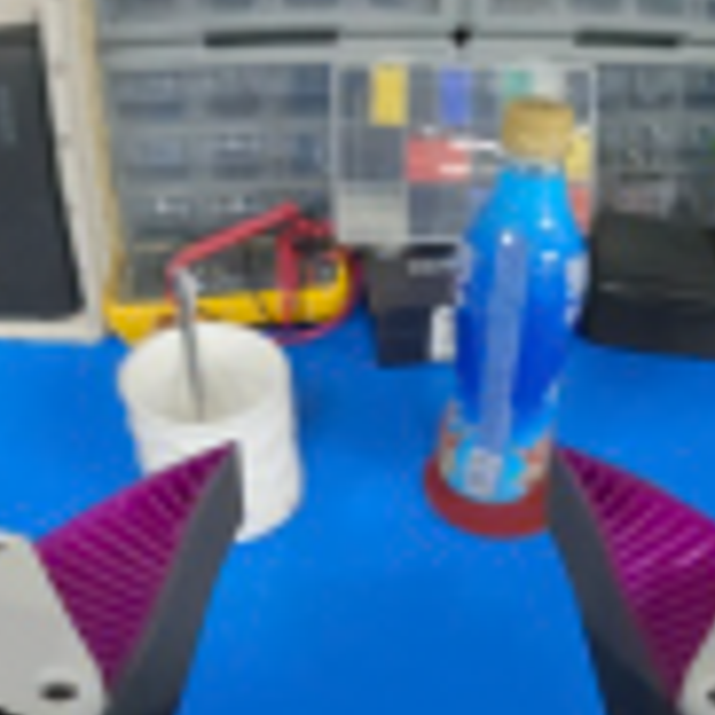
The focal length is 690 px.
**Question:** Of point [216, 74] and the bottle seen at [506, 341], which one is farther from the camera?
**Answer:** The more distant is point [216, 74].

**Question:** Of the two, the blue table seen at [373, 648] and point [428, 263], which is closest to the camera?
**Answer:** The blue table seen at [373, 648], by the look of it.

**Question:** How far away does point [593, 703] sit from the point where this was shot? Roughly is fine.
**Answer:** Approximately 11 inches.

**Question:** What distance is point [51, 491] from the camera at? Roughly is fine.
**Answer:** 15 inches or so.

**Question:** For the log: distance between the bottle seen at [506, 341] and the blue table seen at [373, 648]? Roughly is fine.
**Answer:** Somewhere around 6 inches.

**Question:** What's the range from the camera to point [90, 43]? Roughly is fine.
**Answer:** I'd estimate 16 inches.

